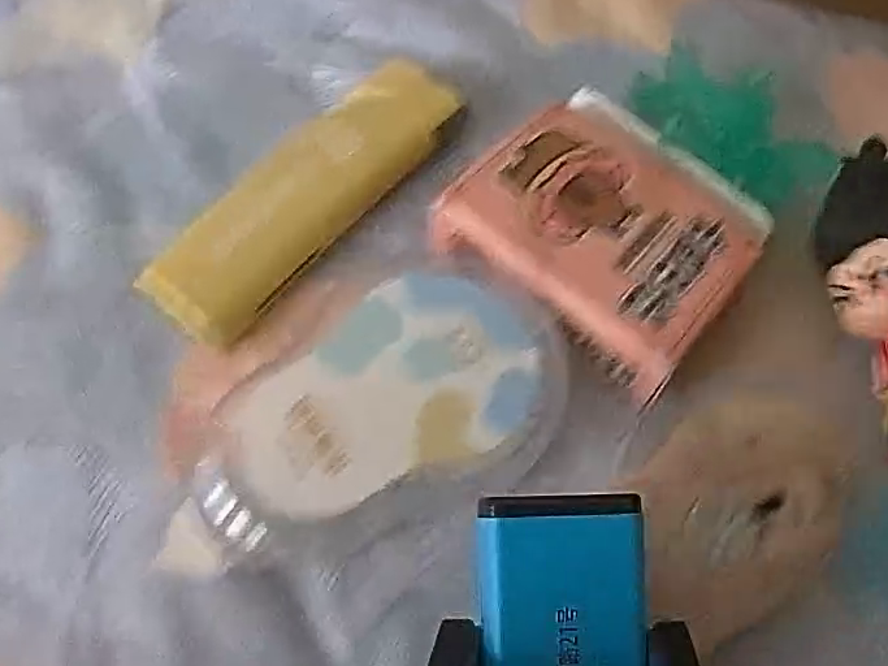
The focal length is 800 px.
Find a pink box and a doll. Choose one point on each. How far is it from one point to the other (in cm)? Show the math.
Pink box: at (600, 241), depth ≈ 14.8 cm
Doll: at (886, 280), depth ≈ 14.0 cm
Gap across the image ≈ 5.4 cm
Depth gap = 14.8 - 14.0 = 0.8 cm
Distance = √(gap across the image² + depth gap²) = √(5.4² + 0.8²) = 5.5 cm
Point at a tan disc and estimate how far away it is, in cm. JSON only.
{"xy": [736, 494], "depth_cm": 14.5}
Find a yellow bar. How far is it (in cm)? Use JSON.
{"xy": [307, 208], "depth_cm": 14.7}
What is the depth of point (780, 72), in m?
0.208
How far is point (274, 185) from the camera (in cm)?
14.7
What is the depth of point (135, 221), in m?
0.149
